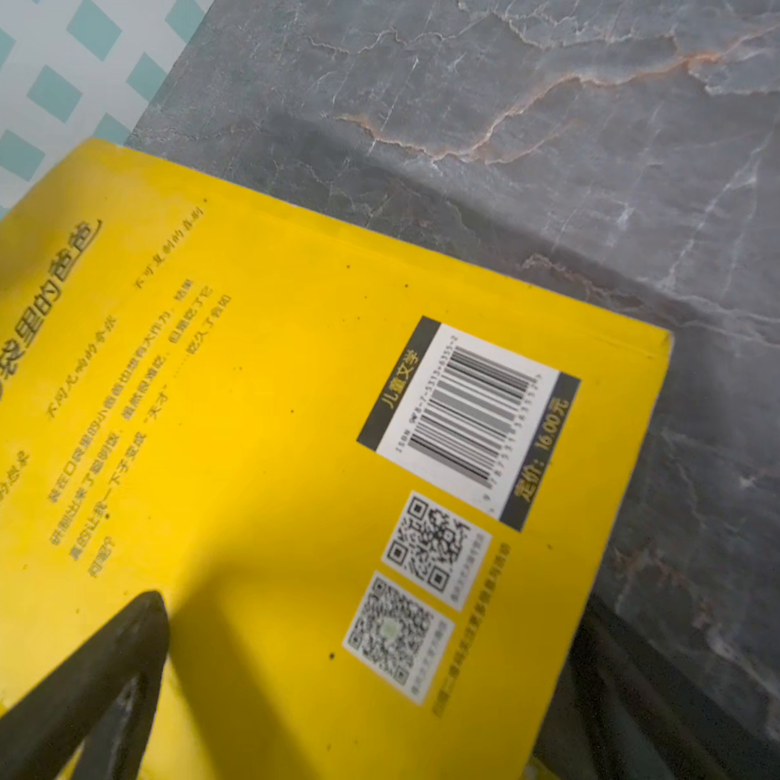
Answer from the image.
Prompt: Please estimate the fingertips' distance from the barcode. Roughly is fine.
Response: About 2 inches.

